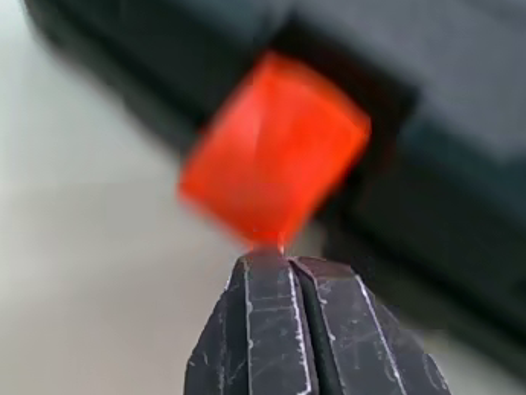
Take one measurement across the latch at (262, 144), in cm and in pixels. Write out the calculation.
Physical size ≈ 2.9 cm
Opposite edges: (220, 111), (327, 195)
Apparent size = √((327 − 220)² + (195 − 111)²) = 136 px
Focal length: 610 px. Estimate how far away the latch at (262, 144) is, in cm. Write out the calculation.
Distance from the camera = focal length × physical size ÷ apparent size = 610 × 2.9 ÷ 136 = 13.0 cm
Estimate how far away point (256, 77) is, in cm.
12.8
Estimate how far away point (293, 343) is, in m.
0.068
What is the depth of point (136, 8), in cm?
14.4
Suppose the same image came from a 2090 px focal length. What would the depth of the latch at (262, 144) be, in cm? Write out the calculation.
Distance from the camera = focal length × physical size ÷ apparent size = 2090 × 2.9 ÷ 136 = 44.6 cm
